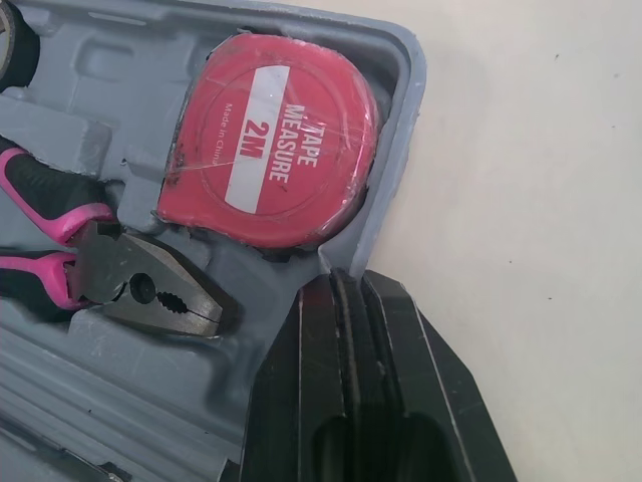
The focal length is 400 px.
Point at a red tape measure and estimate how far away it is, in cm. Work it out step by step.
Pixel: (274, 150)
Endpoints: (246, 243), (304, 41)
Size in pixels = √((304 - 246)² + (243 - 41)²) = 210 px
Actual size ≈ 4.9 cm
Distance = focal length × actual size / size in pixels = 400 × 4.9 / 210 = 9.3 cm
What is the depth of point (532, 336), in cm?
10.4
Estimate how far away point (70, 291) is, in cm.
11.4
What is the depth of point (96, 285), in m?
0.11
